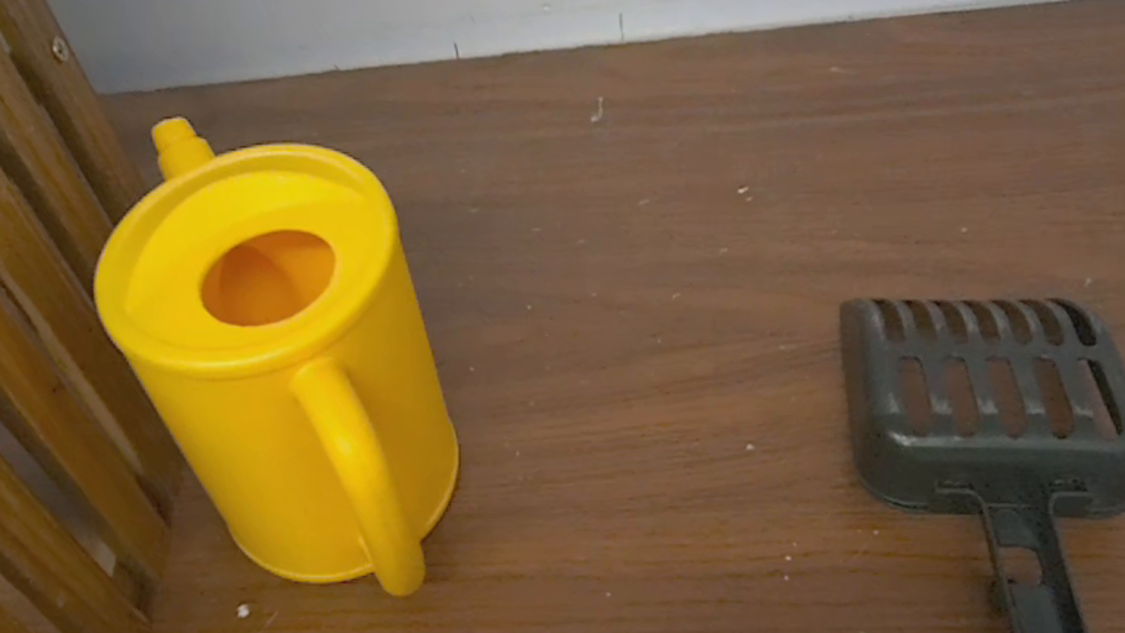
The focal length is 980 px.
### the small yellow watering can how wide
0.087 metres

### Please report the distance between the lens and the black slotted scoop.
0.338 metres

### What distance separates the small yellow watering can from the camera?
0.327 metres

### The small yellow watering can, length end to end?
0.146 metres

